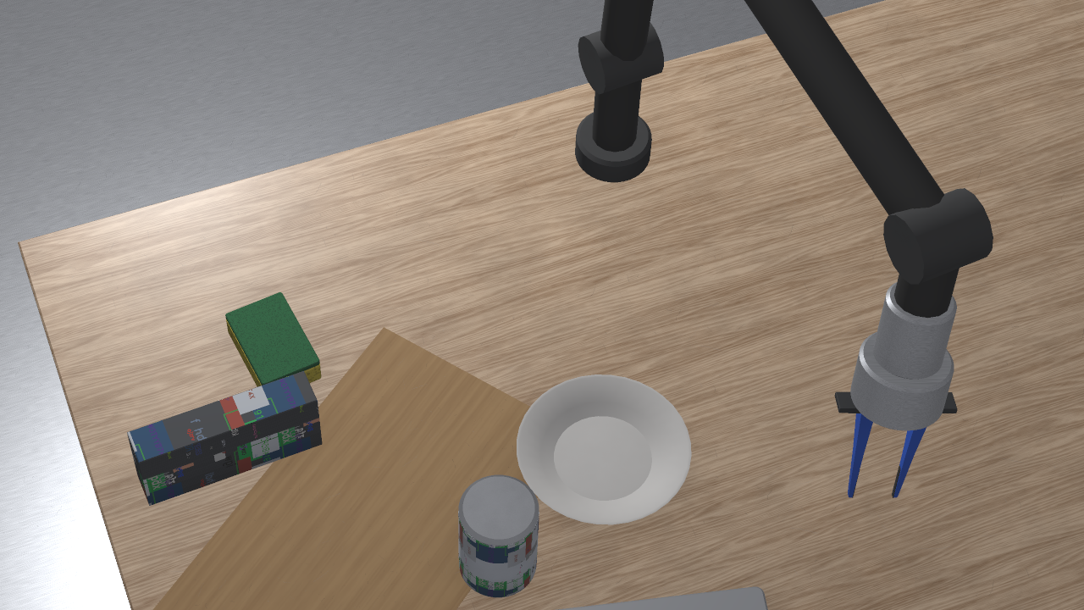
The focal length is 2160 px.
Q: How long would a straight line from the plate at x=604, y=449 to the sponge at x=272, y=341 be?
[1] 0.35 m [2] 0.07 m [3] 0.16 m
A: [1]
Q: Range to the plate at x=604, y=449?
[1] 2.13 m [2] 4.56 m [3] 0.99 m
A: [1]
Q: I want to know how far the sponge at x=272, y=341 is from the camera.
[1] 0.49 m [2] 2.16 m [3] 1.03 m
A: [2]
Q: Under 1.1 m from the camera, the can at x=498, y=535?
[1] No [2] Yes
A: [1]
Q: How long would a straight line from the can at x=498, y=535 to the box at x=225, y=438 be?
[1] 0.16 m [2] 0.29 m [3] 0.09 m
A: [2]
